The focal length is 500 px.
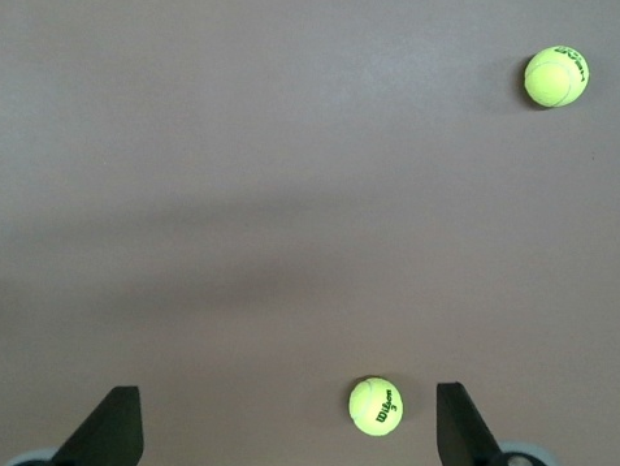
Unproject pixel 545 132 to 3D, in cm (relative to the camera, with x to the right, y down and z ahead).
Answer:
(28.6, -12.2, 59.6)

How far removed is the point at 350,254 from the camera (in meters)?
0.64

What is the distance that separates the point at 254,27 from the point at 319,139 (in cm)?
15.2

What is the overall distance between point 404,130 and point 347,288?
0.21 m

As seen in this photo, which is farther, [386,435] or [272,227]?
[386,435]

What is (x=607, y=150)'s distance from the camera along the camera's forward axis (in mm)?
598

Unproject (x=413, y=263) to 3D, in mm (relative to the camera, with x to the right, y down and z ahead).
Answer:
(132, 38, 639)

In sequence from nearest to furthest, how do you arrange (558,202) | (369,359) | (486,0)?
(486,0)
(558,202)
(369,359)

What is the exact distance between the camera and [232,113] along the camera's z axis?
0.61 metres

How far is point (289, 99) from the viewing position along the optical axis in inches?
23.66

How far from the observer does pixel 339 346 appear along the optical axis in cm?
66.8

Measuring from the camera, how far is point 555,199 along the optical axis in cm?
61.4

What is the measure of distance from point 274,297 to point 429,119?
29.6 cm

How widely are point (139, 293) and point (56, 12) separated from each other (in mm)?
357

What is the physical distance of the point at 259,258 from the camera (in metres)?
0.65

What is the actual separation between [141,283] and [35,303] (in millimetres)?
145

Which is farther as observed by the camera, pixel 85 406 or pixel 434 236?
pixel 85 406

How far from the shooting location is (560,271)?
2.079 feet

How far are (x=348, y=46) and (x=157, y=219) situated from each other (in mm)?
318

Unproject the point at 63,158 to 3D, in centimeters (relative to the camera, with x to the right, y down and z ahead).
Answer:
(-30.7, -9.3, 62.7)

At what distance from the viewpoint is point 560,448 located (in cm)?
68.7

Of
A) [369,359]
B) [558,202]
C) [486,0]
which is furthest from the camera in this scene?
[369,359]

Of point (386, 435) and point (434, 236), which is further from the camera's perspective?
point (386, 435)
